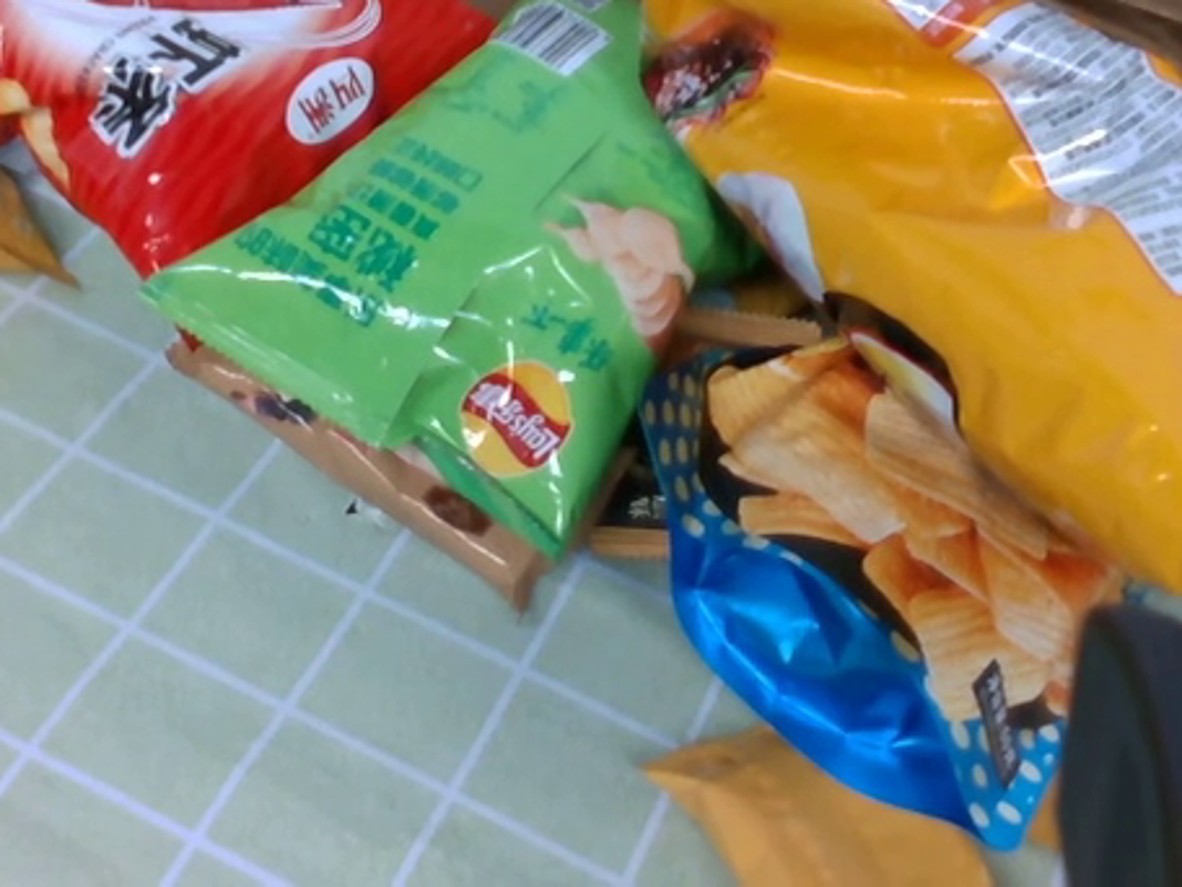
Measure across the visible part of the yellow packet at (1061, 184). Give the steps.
Physical size ≈ 10.1 cm
Edge pixels: (871, 360), (1179, 77)
Apparent size = √((1179 − 871)² + (360 − 77)²) = 418 px
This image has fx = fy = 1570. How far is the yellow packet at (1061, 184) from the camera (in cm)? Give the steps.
Distance from the camera = focal length × physical size ÷ apparent size = 1570 × 10.1 ÷ 418 = 37.9 cm
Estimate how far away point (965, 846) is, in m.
0.368
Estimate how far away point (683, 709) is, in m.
0.412
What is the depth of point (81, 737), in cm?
38.7
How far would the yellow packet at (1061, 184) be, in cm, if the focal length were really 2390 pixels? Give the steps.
Distance from the camera = focal length × physical size ÷ apparent size = 2390 × 10.1 ÷ 418 = 57.7 cm
